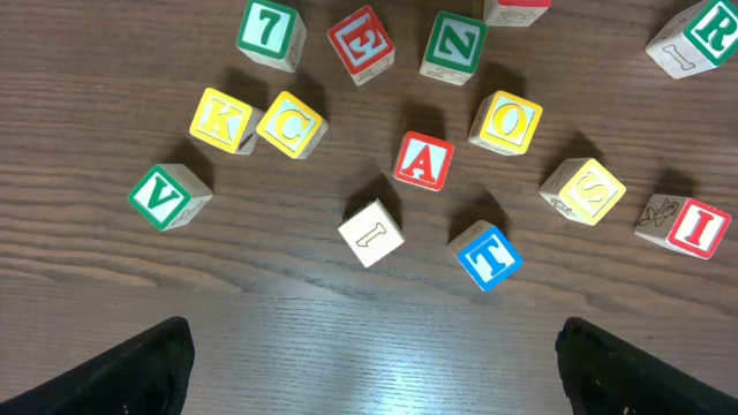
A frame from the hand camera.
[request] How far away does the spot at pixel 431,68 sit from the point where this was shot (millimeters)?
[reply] 222 mm.
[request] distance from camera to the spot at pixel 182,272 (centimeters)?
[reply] 25.9 cm.
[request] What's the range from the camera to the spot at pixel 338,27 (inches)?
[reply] 8.3 in.
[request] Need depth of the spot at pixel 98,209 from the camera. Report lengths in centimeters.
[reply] 25.6 cm.
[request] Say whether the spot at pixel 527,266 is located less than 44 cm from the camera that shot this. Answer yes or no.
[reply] Yes.
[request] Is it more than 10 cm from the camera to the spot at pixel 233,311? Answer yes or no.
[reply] Yes.
